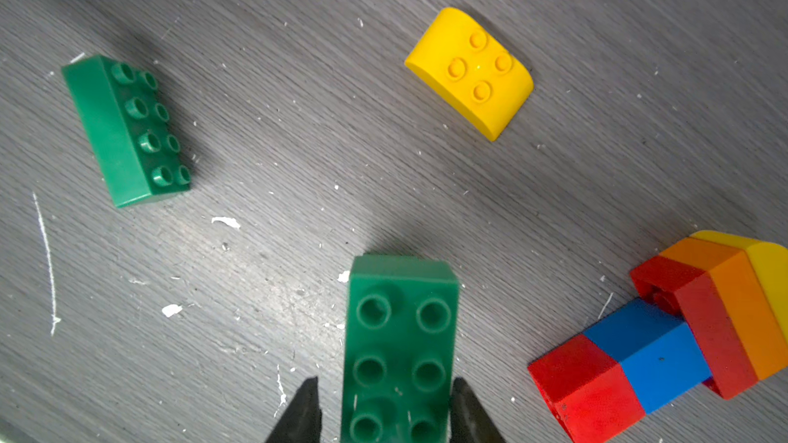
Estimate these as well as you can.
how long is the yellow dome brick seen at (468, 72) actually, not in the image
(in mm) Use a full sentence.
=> At full length, the yellow dome brick seen at (468, 72) measures close to 59 millimeters.
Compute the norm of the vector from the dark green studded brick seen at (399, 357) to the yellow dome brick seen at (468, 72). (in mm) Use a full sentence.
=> Taking depth into account, the dark green studded brick seen at (399, 357) and the yellow dome brick seen at (468, 72) are 126 millimeters apart.
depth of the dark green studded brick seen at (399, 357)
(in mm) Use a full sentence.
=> From the viewpoint of this photo, the dark green studded brick seen at (399, 357) is 88 millimeters away.
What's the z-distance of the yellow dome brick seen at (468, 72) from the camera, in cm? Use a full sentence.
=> Seen from the camera, the yellow dome brick seen at (468, 72) lies at a depth of 16.0 centimeters.
